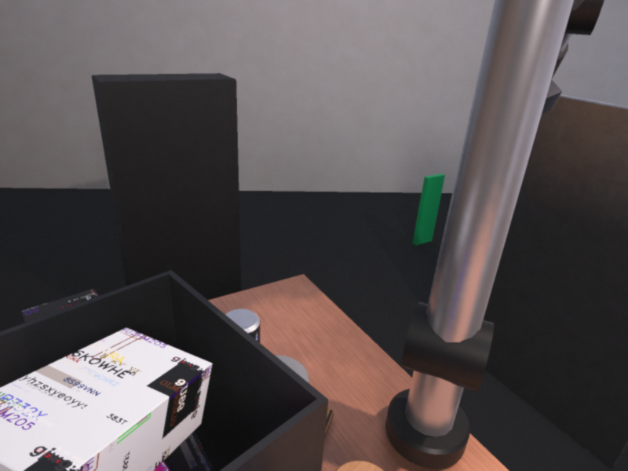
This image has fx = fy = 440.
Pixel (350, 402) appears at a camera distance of sixty-four centimetres.
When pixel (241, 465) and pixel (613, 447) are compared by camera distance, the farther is pixel (613, 447).
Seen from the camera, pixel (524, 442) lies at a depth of one hundred sixty-seven centimetres.
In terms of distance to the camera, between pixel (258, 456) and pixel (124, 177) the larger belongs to pixel (124, 177).
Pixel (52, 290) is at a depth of two hundred thirty-seven centimetres.
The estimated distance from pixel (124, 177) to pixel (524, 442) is one hundred eighty-five centimetres.
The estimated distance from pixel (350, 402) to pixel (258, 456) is thirty-five centimetres.
